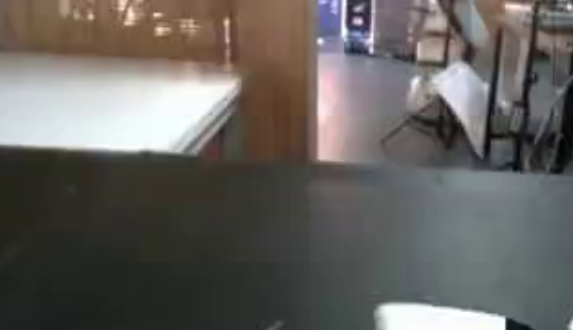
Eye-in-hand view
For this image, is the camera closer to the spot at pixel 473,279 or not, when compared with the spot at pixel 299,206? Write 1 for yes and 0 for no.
1

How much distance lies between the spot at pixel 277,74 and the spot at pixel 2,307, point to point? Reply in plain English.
0.800 meters

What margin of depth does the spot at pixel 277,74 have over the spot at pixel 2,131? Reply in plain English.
0.382 meters.

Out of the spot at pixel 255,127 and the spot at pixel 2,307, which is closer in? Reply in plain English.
It looks like the spot at pixel 2,307 is nearer.

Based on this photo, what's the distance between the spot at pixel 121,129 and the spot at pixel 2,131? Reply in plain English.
~0.128 meters

